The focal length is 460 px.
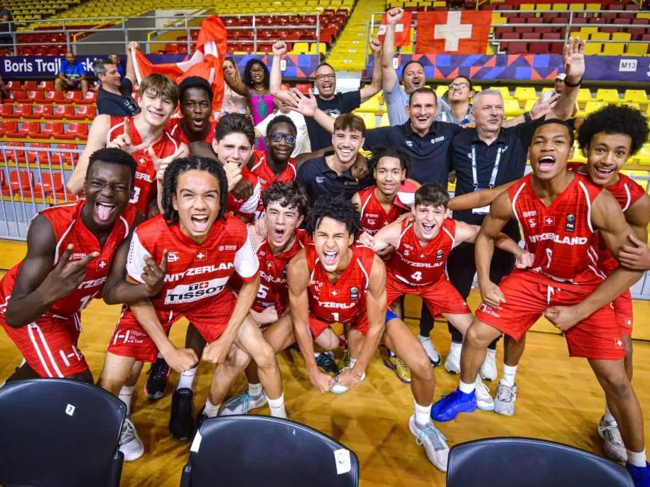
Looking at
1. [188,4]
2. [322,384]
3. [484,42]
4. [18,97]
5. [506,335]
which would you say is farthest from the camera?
[188,4]

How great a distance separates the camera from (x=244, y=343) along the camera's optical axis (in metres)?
2.97

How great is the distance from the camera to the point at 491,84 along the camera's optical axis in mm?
10626

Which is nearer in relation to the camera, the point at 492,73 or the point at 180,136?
the point at 180,136

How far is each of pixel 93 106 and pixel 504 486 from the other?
1202 centimetres

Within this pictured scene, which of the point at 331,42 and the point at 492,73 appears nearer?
the point at 492,73

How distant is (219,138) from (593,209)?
2498mm

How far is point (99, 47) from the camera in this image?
1430 cm

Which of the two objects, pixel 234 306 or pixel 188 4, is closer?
pixel 234 306

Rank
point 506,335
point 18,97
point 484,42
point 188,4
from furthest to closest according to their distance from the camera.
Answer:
point 188,4 → point 18,97 → point 484,42 → point 506,335

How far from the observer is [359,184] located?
374cm

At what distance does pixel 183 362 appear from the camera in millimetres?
2655

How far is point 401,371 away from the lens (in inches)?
150

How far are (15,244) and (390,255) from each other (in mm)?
5090

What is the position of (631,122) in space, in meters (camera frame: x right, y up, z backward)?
(1.80, 0.71, -2.62)

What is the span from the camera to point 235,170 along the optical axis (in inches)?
122

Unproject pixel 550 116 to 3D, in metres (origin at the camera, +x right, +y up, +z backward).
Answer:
(1.82, 1.02, -3.61)

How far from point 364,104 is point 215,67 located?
4048 millimetres

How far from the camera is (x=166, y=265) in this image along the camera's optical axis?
254 centimetres

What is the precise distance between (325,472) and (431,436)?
4.79ft

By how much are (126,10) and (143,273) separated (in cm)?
1830

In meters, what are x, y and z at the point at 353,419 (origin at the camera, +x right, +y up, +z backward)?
(0.21, -1.28, -3.31)

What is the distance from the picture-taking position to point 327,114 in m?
4.69
